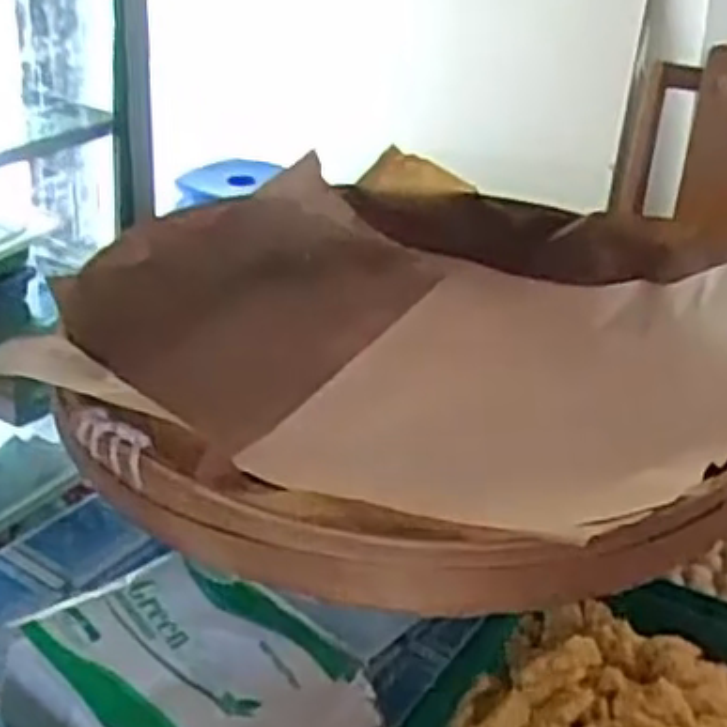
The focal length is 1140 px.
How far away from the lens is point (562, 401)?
0.763m

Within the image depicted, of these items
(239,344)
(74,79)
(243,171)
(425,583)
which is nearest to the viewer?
(425,583)

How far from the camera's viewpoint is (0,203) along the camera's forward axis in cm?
129.1

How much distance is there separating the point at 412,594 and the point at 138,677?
0.157 m

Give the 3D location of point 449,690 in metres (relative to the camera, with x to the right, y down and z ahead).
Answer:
(0.050, 0.189, 0.670)

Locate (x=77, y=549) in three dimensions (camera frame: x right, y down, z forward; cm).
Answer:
(-19.3, 12.6, 78.3)

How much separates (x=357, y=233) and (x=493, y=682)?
1.438ft

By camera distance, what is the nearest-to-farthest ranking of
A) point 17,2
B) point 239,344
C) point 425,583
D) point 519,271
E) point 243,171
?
point 425,583 → point 239,344 → point 519,271 → point 17,2 → point 243,171

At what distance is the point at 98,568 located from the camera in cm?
76.5

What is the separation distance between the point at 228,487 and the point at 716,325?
1.312 ft

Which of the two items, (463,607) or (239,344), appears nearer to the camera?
(463,607)

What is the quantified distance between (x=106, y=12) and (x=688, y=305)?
0.825 m

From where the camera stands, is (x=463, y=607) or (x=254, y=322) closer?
(x=463, y=607)

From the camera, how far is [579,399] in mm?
771

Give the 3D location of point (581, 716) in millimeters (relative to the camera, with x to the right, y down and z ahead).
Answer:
(118, 191, 625)

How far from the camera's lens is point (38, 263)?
1.331m

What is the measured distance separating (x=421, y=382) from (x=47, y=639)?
28.9 cm

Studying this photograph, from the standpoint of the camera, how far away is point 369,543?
55.5cm

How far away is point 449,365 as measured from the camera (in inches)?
30.97

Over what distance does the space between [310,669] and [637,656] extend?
18.8 centimetres

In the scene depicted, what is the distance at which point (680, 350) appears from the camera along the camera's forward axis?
806mm

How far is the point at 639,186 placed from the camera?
187.5cm

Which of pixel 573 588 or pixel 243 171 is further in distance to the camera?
pixel 243 171
